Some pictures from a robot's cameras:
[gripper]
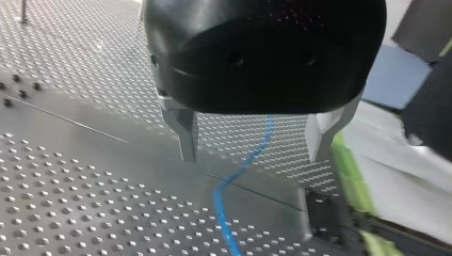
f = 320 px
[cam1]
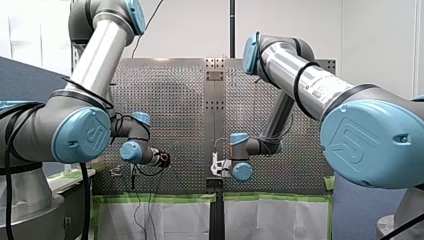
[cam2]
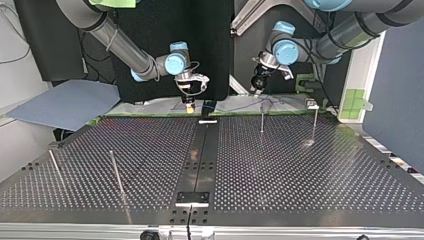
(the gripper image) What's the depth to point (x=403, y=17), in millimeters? Point (x=403, y=17) sits about 1559mm away.
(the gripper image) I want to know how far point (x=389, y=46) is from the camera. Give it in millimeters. Estimated at 1469mm.
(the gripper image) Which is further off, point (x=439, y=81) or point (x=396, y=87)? Point (x=396, y=87) lies farther out.
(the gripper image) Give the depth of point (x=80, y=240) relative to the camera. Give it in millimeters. About 298mm.
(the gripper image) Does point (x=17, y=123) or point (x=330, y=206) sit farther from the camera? Point (x=330, y=206), it's more distant.
